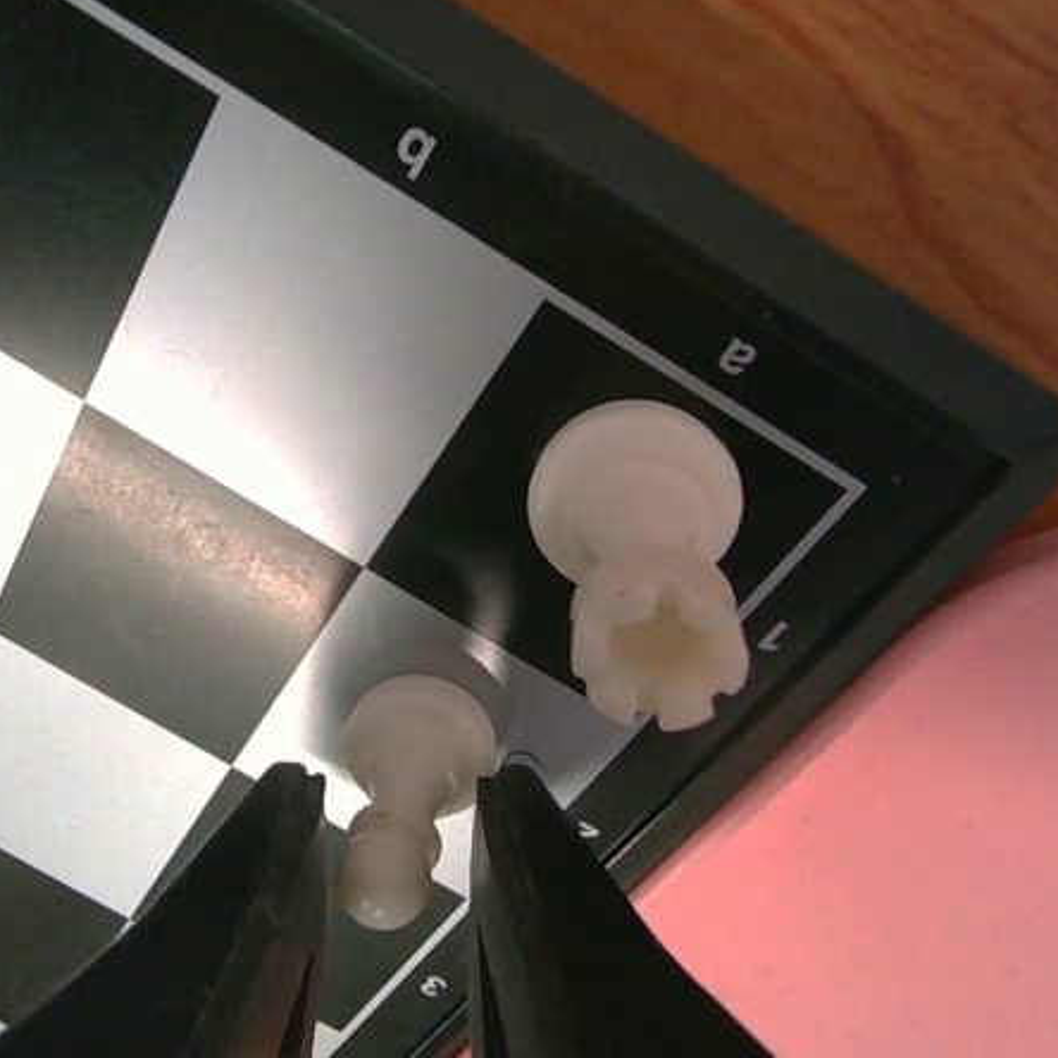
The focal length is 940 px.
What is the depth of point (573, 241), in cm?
7.7
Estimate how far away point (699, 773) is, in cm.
9.6
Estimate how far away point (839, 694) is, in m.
0.091
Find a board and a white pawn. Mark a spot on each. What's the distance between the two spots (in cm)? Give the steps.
Board: at (134, 289), depth ≈ 8.5 cm
White pawn: at (420, 737), depth ≈ 9.3 cm
Gap across the image ≈ 5.0 cm
Depth gap = 9.3 − 8.5 = 0.8 cm
Total distance = √(gap across the image² + depth gap²) = √(5.0² + 0.8²) = 5.1 cm
